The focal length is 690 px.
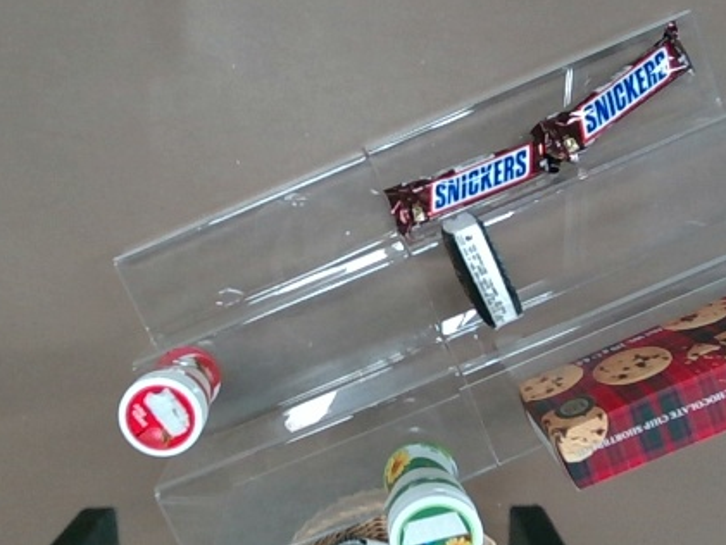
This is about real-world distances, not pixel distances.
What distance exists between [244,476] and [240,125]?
27.8 centimetres

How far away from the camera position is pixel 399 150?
0.56m

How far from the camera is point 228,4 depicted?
0.55m

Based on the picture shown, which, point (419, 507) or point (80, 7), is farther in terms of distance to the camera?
point (80, 7)

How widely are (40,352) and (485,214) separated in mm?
395

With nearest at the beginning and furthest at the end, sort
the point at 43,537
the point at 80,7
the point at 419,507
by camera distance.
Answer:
the point at 419,507, the point at 80,7, the point at 43,537

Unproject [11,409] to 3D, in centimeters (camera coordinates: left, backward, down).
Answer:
(30.3, -59.2, 11.8)

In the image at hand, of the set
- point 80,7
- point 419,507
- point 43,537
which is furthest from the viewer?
point 43,537

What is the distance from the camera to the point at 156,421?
40.7 centimetres

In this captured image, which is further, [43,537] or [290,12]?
[43,537]

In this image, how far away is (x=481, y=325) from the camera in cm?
55.6

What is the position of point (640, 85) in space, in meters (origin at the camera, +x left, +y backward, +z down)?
(-0.201, -0.499, -0.136)

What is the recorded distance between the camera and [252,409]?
59.0cm

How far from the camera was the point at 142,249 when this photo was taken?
0.57 m

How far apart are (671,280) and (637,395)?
0.24 meters

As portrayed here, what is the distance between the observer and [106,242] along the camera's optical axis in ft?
1.87

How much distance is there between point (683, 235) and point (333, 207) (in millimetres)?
296

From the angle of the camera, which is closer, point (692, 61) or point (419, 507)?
point (419, 507)

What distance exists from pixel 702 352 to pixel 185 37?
1.445 feet

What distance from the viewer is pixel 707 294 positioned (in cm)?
57.0

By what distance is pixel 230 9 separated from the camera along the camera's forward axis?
0.55 m

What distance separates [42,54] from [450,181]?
0.34m

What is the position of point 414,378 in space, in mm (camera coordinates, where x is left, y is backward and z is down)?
(-43, -569, 88)
